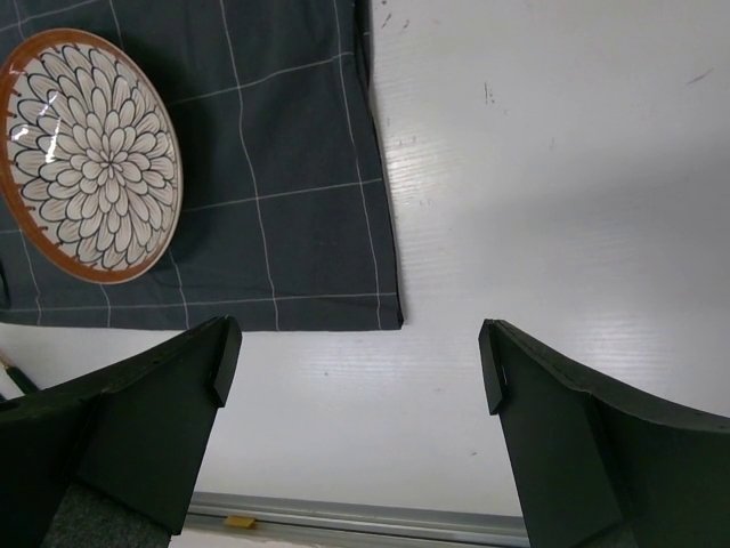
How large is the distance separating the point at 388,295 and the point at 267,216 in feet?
0.392

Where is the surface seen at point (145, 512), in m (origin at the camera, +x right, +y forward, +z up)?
(-0.050, 0.096, -0.053)

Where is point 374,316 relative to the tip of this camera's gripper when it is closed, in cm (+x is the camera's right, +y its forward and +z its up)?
(0.5, 20.9, -1.8)

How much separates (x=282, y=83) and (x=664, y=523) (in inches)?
13.35

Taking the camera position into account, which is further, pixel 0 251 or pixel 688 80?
pixel 0 251

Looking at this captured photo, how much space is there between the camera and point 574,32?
274 millimetres

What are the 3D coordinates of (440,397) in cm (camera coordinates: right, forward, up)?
(5.4, 36.8, -10.4)

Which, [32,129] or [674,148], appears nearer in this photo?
[674,148]

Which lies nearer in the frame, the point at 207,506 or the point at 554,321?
the point at 554,321

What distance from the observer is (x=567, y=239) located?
30.6 centimetres

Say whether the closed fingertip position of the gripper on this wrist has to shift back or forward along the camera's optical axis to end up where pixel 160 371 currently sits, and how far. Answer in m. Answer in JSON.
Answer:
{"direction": "back", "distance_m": 0.047}

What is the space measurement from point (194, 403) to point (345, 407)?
0.292 m

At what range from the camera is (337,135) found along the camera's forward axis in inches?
13.00

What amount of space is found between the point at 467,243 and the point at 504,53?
12.9 centimetres

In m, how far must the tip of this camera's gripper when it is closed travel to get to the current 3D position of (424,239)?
0.197

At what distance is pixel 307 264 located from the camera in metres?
0.369

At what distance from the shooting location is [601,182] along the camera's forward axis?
291 millimetres

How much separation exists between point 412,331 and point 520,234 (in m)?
0.113

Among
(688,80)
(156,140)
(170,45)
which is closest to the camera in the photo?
(688,80)

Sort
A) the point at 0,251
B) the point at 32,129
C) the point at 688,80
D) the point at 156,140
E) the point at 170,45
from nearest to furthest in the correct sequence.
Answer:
the point at 688,80
the point at 170,45
the point at 156,140
the point at 32,129
the point at 0,251

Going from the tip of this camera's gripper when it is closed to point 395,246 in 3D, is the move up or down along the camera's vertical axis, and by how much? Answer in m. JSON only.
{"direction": "up", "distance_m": 0.038}

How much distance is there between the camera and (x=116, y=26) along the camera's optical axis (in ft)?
1.179

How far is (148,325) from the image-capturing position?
17.33 inches

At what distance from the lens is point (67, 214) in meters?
0.420

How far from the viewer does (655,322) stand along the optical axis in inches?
11.93

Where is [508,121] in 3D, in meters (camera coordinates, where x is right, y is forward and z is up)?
(0.089, 0.299, 0.100)

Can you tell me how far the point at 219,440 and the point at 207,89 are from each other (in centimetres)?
33.5
